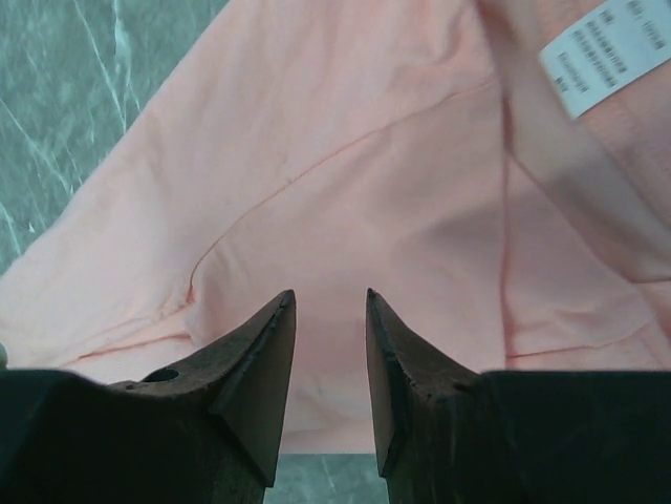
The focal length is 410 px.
How much does the wrist need to advance for the fingertips to be even with the pink cloth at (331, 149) (centimetres)?
7.7 centimeters or so.
How big is the sideways gap from the hand to the white neck label, and which way (centimetres)?
Roughly 8.7 centimeters to the right.
What's the approach-axis offset to the white neck label from the fingertips (centimetres)?
About 4.5 centimeters, forward only.
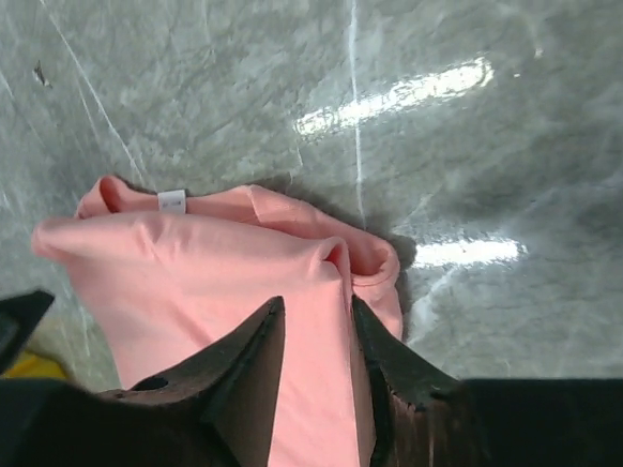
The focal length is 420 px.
How much does the wrist need to advance for the fingertips to be even with the pink cloth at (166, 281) (centimetres)?
6.7 centimeters or so.
How big is the sideways gap from the hand to the pink cloth, and which way (centimetres)?
Roughly 9.4 centimeters to the left.
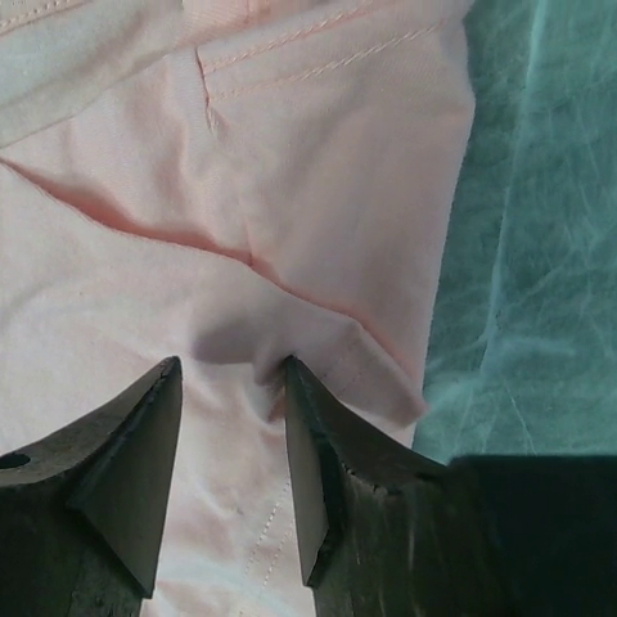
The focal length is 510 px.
How much does the wrist need to advance for the fingertips to be even with the pink cloth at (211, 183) (centimetres)?
3.0 centimeters or so.
How big is the sideways gap from the hand to the pink cloth, and which way (centimetres)?
Roughly 0.5 centimeters to the left.
